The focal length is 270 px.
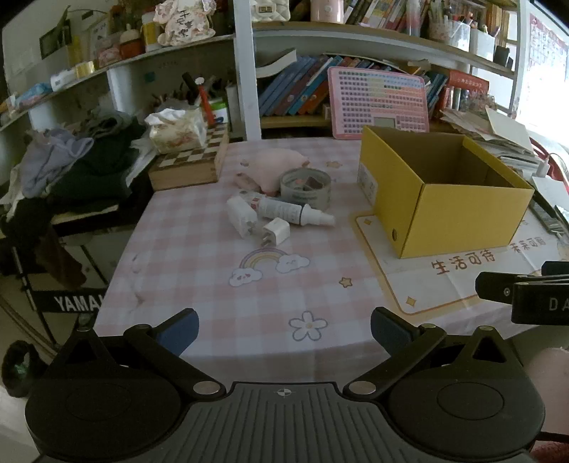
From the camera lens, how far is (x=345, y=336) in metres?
0.261

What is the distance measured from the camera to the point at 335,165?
1.809 ft

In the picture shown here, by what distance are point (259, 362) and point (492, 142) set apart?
820mm

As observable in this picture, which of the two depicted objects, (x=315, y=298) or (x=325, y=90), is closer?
(x=315, y=298)

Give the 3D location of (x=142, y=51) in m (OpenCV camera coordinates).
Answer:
(-0.401, -0.543, 0.512)

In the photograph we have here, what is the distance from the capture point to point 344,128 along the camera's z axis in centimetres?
66.0

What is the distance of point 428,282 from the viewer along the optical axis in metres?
0.307

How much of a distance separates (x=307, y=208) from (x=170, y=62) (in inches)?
31.98

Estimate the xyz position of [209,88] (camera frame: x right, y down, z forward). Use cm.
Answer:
(-23.3, -47.6, 68.2)

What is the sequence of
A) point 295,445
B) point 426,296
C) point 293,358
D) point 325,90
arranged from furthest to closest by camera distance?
point 325,90 → point 426,296 → point 293,358 → point 295,445

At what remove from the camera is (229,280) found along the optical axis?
324mm

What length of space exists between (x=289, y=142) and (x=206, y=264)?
17.63 inches

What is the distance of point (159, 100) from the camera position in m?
0.696

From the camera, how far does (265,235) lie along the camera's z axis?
35.9 cm

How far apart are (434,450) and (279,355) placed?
0.753 feet

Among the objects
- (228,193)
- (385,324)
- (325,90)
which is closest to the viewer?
(385,324)

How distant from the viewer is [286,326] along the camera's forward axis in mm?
274

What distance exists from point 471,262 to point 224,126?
649mm

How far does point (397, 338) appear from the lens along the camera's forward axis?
0.333ft

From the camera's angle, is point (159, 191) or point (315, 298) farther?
point (159, 191)

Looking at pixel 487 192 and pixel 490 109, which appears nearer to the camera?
pixel 487 192

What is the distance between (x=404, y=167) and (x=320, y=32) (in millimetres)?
601

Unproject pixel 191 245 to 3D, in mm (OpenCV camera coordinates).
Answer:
(-140, 0, 374)
